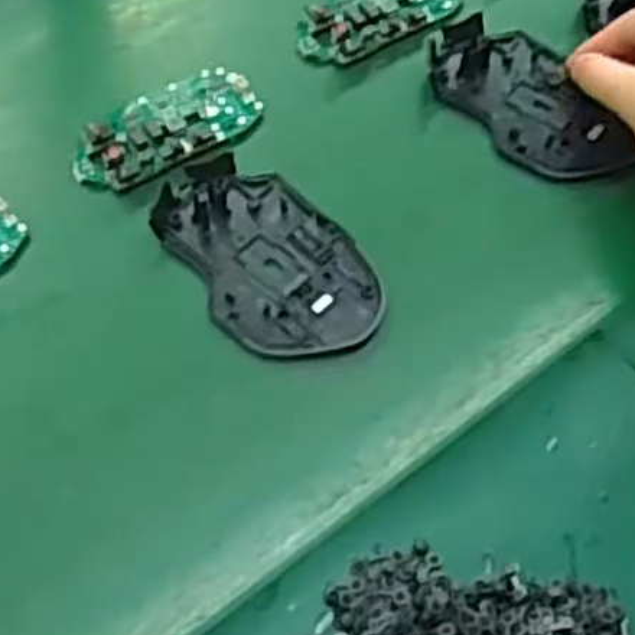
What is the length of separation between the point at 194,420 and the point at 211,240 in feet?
0.295

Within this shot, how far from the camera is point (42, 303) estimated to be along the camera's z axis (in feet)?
1.538

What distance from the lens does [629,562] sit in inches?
16.11

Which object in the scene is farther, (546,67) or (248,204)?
(546,67)

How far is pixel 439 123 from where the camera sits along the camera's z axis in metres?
0.528

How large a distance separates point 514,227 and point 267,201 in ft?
0.382

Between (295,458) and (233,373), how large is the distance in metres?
0.048

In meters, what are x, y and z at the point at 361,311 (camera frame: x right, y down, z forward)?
(0.020, -0.003, 0.465)

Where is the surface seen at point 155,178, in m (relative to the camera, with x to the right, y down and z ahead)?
(-0.078, -0.067, 0.495)

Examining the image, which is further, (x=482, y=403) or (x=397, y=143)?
(x=397, y=143)

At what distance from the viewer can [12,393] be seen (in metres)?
0.446

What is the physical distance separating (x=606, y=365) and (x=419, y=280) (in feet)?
0.292

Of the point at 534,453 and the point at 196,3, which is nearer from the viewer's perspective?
the point at 534,453

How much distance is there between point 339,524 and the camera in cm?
41.4

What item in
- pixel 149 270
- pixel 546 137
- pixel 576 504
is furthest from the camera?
pixel 546 137

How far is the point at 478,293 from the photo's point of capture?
18.49 inches

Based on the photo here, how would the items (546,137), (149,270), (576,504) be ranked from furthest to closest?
(546,137) → (149,270) → (576,504)

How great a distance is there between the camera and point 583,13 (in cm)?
57.4

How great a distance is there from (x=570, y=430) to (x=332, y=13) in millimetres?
255

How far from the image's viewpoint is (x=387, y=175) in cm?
50.7

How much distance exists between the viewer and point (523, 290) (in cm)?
46.9

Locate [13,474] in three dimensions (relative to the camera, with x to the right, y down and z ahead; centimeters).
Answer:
(-12.7, 6.5, 42.8)

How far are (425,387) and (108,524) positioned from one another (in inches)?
5.67
